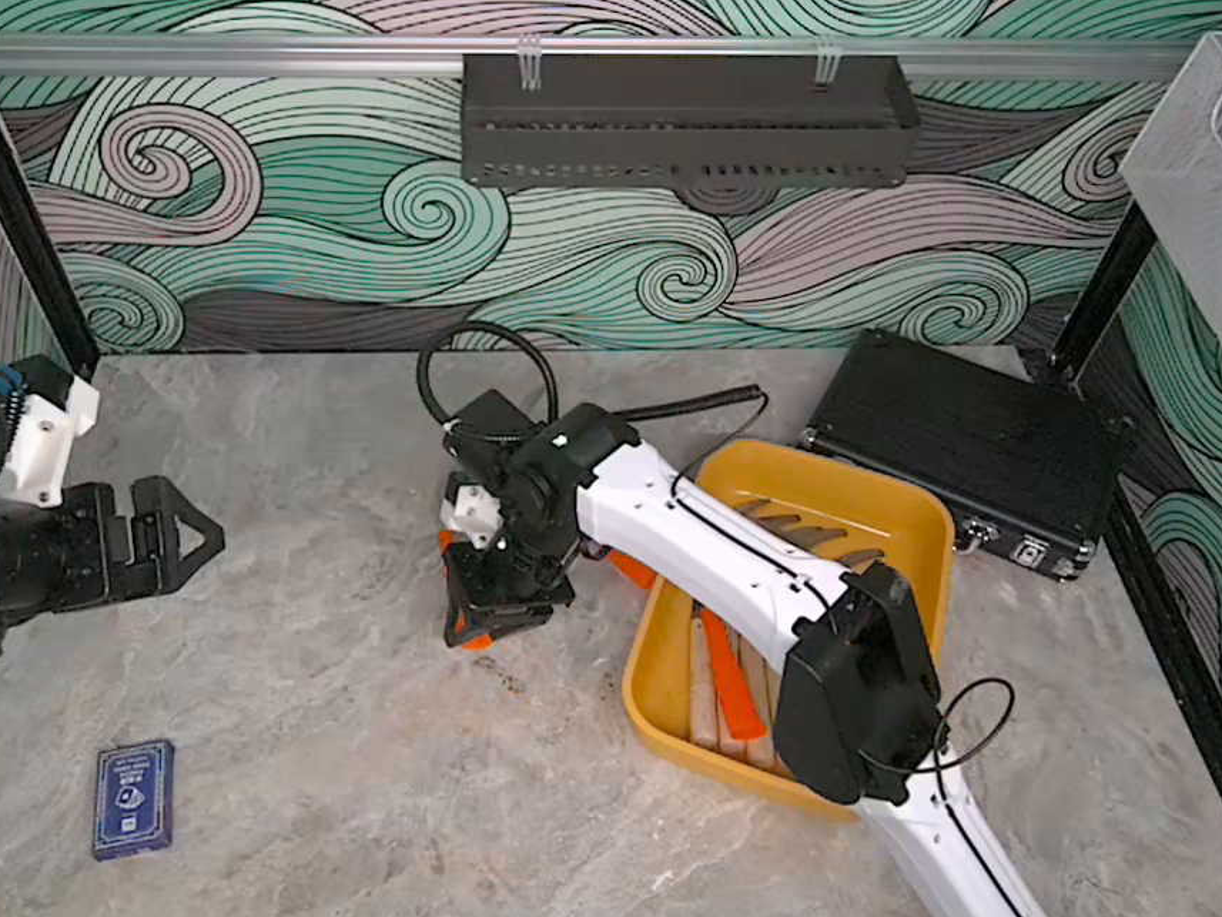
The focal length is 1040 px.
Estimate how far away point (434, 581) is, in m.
1.036
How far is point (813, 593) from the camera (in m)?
0.608
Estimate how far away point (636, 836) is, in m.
0.873
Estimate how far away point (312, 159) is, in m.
1.080
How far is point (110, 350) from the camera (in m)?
1.274
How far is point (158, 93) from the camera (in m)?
1.020
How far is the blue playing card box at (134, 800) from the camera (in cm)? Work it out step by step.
True size: about 9.0 cm
Opposite edges: (134, 745), (134, 854)
Size in the image = 854 - 745 = 109 px
Distance = focal length * true size / size in the image = 1040 * 9.0 / 109 = 85.9 cm
